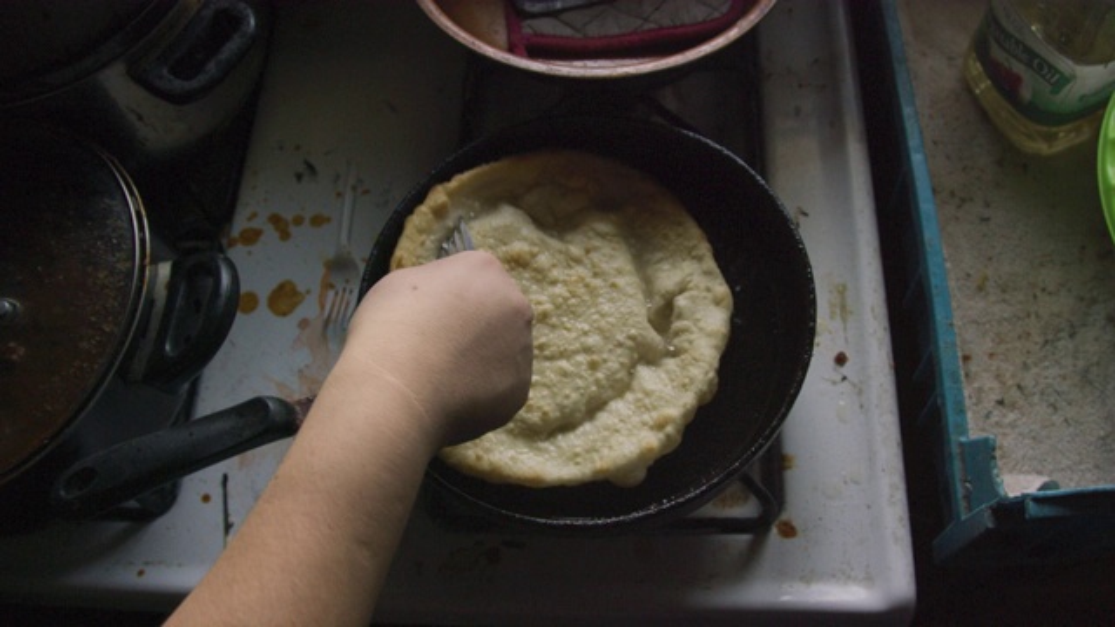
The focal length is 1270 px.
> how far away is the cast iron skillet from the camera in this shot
Around 84.2 centimeters
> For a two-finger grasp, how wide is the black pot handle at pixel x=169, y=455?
Around 2.8 centimeters
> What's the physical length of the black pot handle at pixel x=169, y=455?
Around 14.6 centimeters
